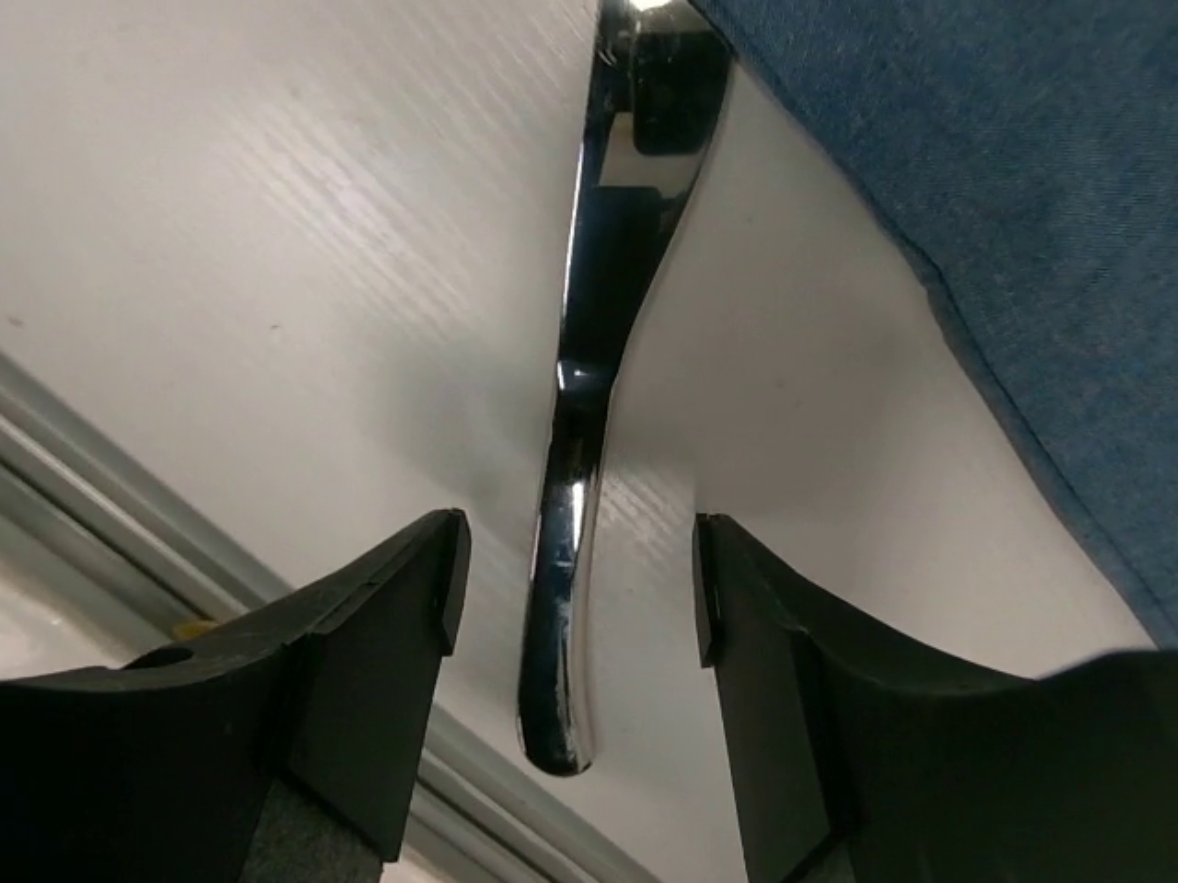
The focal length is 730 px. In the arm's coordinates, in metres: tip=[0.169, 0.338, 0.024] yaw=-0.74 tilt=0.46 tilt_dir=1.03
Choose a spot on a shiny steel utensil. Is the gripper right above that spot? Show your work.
Shiny steel utensil: at (659, 59)
Where the gripper would land: (582, 508)
Gap right in the image ≈ 0.015 m
Gap up in the image ≈ 0.086 m
Image right, in the arm's axes = (cos(yaw), sin(yaw)) = (cos(-0.74), sin(-0.74)) = (0.738, -0.674)
Image up, in the arm's axes = (-sin(yaw), cos(yaw)) = (0.674, 0.738)
Move = gap right * image right + gap up * image up = 0.015 * (0.738, -0.674) + 0.086 * (0.674, 0.738) = (0.069, 0.053) m
Target = tip + move = (0.169, 0.338) + (0.069, 0.053) = (0.238, 0.391) m
Length of the move = sqrt(0.069^2 + 0.053^2) = 0.087 m
Lined up (within 0.02 m)? 0.087 >= 0.02, so no
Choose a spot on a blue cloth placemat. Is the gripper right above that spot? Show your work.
Blue cloth placemat: at (1004, 133)
Where the gripper would land: (582, 508)
Gap right in the image ≈ 0.069 m
Gap up in the image ≈ 0.075 m
Image right, in the arm's axes = (cos(yaw), sin(yaw)) = (cos(-0.74), sin(-0.74)) = (0.738, -0.674)
Image up, in the arm's axes = (-sin(yaw), cos(yaw)) = (0.674, 0.738)
Move = gap right * image right + gap up * image up = 0.069 * (0.738, -0.674) + 0.075 * (0.674, 0.738) = (0.101, 0.009) m
Target = tip + move = (0.169, 0.338) + (0.101, 0.009) = (0.270, 0.347) m
Length of the move = sqrt(0.101^2 + 0.009^2) = 0.101 m
Lined up (within 0.02 m)? 0.101 >= 0.02, so no
